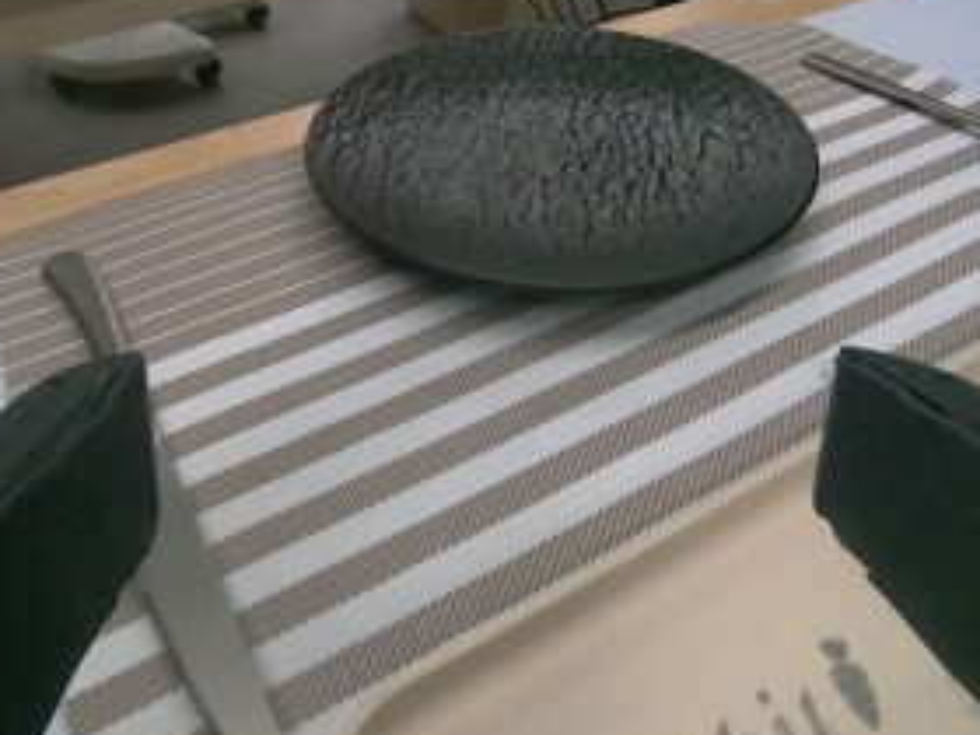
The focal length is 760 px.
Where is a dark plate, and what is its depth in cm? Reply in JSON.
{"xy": [547, 155], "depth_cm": 32.8}
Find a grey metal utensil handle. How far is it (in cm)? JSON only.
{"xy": [971, 120], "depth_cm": 34.5}
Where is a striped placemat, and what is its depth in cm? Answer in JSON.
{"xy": [439, 435], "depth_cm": 23.3}
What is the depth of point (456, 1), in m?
1.796
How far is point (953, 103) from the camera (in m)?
0.366
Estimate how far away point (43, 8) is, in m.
1.185
